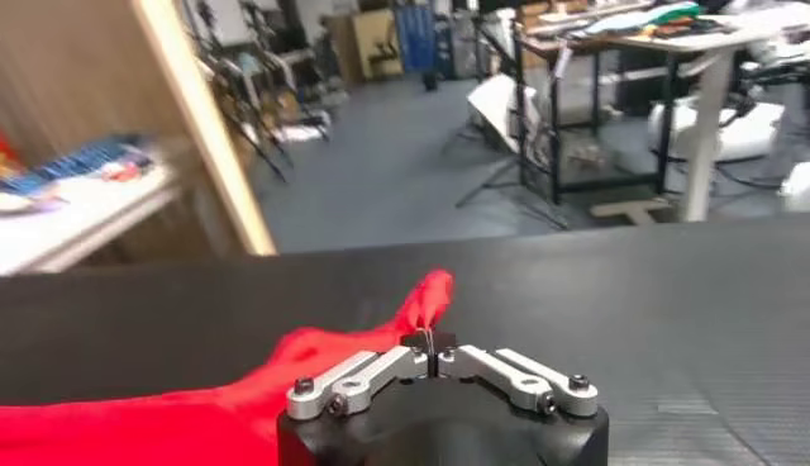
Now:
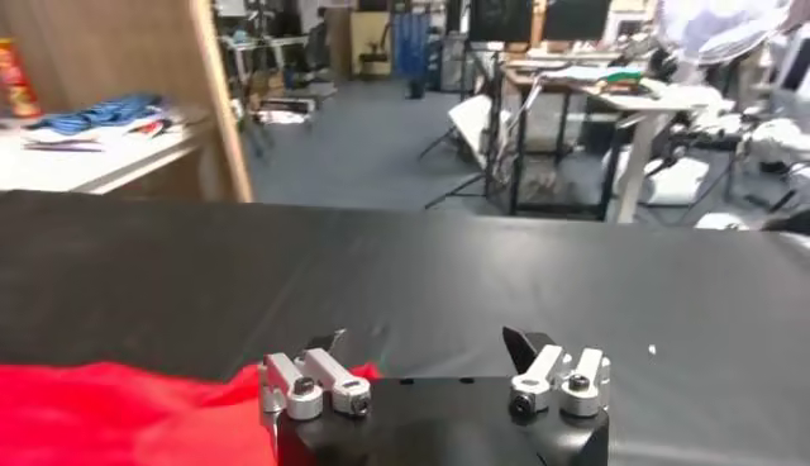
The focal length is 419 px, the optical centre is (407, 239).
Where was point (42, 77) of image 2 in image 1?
[25, 136]
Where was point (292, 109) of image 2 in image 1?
[308, 125]
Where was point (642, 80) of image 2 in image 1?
[699, 16]
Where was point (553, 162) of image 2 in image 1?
[591, 134]
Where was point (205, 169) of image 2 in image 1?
[203, 208]
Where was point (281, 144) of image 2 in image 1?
[300, 163]
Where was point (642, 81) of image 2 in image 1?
[700, 17]
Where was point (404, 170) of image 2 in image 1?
[429, 168]
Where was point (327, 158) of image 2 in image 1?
[348, 169]
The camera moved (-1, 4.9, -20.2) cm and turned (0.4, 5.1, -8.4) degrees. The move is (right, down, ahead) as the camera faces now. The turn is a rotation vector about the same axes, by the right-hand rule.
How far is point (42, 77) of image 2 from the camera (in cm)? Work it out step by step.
In image 1: (25, 136)
Lens distortion: small
With the camera's turn undone = (25, 136) rotated by (-0.4, -5.1, 8.4) degrees = (-27, 68)
Shift in x = -27 − 42 = -69 px
Pixels from centre = -27 − 407 = -434 px
Depth = (focal length × move right − pixels from centre × move ahead) / shift = (419 × (-1) − (-434) × (-20.2)) / (-69) = (-419 − 8766.8) / (-69) = -9185.8 / (-69) = 133.1 cm
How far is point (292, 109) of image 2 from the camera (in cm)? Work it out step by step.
In image 1: (308, 125)
Lens distortion: small
With the camera's turn undone = (308, 125) rotated by (-0.4, -5.1, 8.4) degrees = (286, 109)
Shift in x = 286 − 292 = -6 px, too small to triangulate
Estimated depth ≈ 476.7 cm
